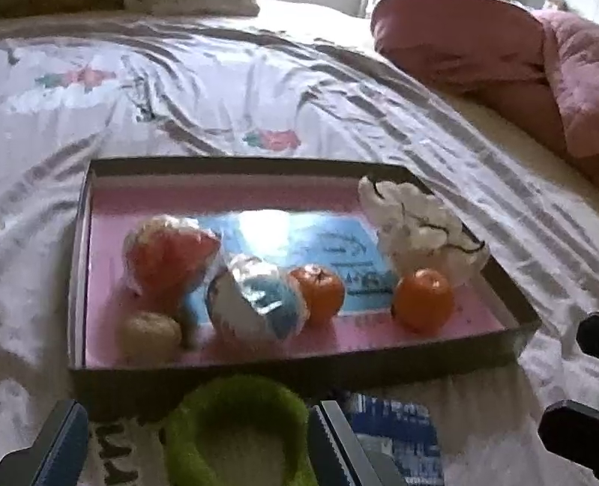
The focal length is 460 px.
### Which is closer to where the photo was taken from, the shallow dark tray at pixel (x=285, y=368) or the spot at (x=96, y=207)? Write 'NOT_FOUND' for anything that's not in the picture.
The shallow dark tray at pixel (x=285, y=368)

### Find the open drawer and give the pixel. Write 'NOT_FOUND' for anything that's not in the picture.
NOT_FOUND

